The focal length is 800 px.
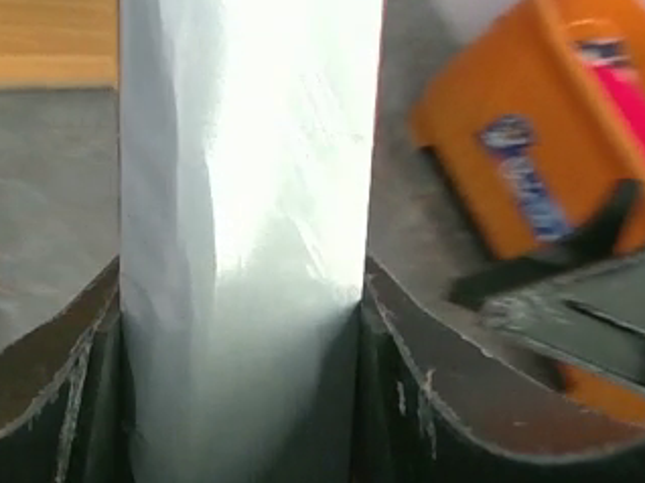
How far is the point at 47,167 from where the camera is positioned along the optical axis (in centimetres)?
44.2

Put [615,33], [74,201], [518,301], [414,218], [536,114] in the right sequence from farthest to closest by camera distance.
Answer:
[615,33], [414,218], [536,114], [74,201], [518,301]

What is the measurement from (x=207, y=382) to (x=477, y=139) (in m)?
0.575

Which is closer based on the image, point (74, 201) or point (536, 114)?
point (74, 201)

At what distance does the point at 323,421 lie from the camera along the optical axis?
11.6cm

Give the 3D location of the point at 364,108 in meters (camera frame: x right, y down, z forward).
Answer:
(0.005, -0.018, 0.108)

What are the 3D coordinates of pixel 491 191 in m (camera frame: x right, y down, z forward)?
(0.137, -0.042, 0.662)

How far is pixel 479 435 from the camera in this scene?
0.219ft

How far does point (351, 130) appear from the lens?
4.25 inches

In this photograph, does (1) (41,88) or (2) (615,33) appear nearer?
(1) (41,88)

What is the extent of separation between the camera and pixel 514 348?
66.5 cm

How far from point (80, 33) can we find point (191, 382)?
42.8 cm

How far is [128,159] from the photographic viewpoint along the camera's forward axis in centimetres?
10.5

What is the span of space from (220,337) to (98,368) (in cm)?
2.2

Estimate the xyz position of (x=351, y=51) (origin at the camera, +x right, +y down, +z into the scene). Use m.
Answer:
(0.004, -0.026, 0.106)

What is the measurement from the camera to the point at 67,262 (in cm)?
42.5

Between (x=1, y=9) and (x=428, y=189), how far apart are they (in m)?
0.384

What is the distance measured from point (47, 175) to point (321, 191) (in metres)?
0.367

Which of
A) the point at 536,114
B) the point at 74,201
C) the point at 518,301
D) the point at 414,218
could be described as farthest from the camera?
the point at 414,218

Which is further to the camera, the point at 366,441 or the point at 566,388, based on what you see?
the point at 566,388

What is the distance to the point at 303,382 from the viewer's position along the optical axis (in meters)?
0.114

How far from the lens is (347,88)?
107 mm

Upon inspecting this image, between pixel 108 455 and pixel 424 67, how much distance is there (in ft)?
2.415
